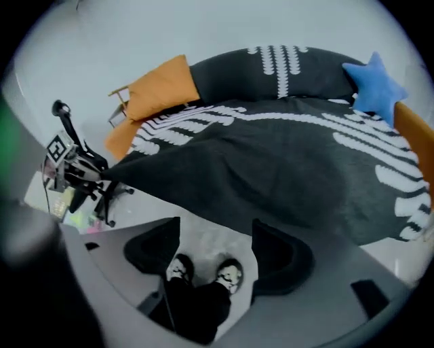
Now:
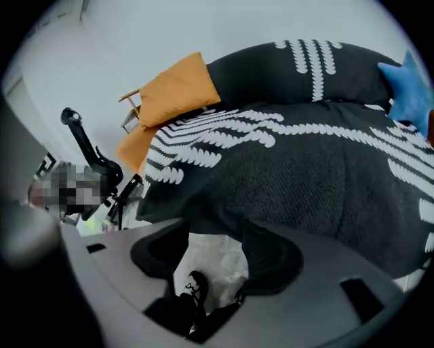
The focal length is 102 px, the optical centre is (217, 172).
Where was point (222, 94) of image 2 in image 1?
[201, 92]
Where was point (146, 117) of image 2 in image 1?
[134, 111]
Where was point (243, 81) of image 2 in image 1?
[219, 82]
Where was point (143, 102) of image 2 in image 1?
[131, 97]
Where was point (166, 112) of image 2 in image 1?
[152, 107]
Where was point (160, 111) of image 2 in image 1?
[146, 106]
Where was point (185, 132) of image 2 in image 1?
[167, 125]
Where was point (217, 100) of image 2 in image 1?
[196, 97]
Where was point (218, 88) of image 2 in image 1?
[198, 87]
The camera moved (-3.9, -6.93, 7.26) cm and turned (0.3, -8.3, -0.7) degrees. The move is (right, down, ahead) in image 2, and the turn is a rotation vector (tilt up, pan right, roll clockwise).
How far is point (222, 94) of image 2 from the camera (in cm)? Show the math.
Same point in image 1: (201, 92)
Lens distortion: too large to triangulate
Estimated depth: about 47.4 cm
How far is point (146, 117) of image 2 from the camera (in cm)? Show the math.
Same point in image 1: (134, 111)
Lens distortion: too large to triangulate
Estimated depth: about 48.6 cm
